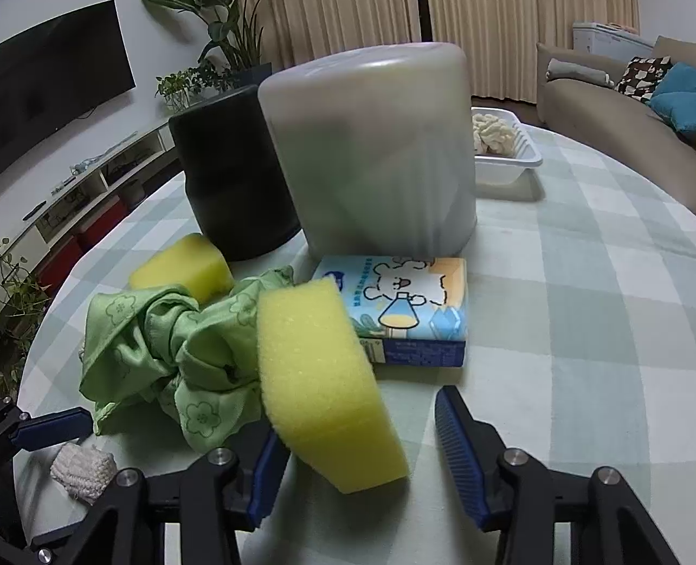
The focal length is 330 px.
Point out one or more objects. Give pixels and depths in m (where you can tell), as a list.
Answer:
- blue tissue pack (408, 307): 0.136 m
- green cloth (175, 350): 0.113 m
- white tray (506, 156)
- grey container (377, 149): 0.135 m

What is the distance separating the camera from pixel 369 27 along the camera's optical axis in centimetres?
218.3

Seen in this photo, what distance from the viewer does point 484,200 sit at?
243 mm

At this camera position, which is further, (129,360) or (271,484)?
(129,360)

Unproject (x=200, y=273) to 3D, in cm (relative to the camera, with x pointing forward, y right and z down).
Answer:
(19.4, -9.2, -0.7)

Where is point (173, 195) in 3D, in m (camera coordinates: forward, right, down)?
(0.387, -0.231, -0.119)

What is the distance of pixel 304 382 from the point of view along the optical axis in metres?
0.070

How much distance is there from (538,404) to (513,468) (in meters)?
0.064

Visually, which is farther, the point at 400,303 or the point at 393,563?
the point at 400,303

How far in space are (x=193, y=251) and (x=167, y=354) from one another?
112mm

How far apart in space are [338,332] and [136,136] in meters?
2.256

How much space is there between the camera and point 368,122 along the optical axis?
12.7 cm

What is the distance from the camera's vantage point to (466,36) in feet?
6.523

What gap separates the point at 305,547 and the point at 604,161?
449 millimetres

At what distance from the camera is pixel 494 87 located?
2202 millimetres

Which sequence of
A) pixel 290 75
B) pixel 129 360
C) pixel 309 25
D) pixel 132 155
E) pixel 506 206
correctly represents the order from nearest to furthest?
pixel 129 360 < pixel 290 75 < pixel 506 206 < pixel 132 155 < pixel 309 25

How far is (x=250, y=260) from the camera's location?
0.231 m

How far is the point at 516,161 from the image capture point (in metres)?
0.226
